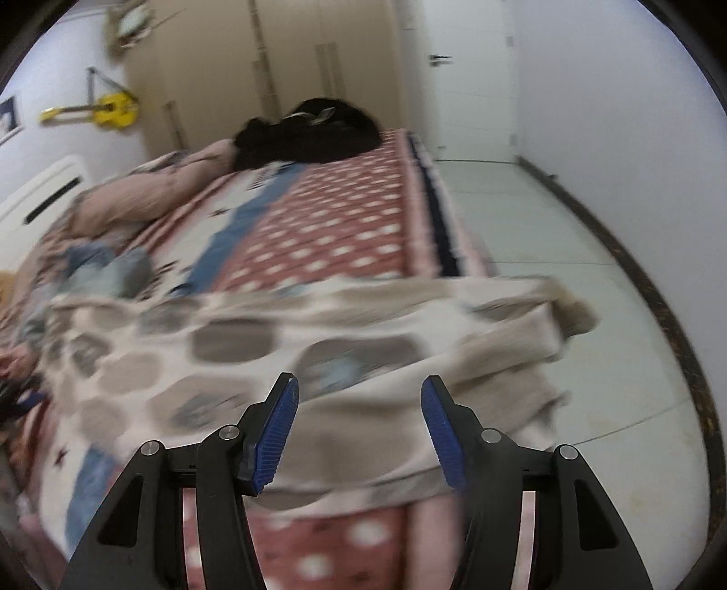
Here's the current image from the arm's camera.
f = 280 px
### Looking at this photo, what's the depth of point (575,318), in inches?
Around 8.9 inches.

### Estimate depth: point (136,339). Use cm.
Approximately 30.4 centimeters.

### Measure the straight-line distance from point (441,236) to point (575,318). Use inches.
Roughly 8.2 inches in a straight line.

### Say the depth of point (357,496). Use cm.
The camera is 14.4 centimeters from point (357,496).

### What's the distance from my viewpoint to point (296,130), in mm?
715 millimeters, roughly.

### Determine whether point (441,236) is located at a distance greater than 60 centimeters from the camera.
No

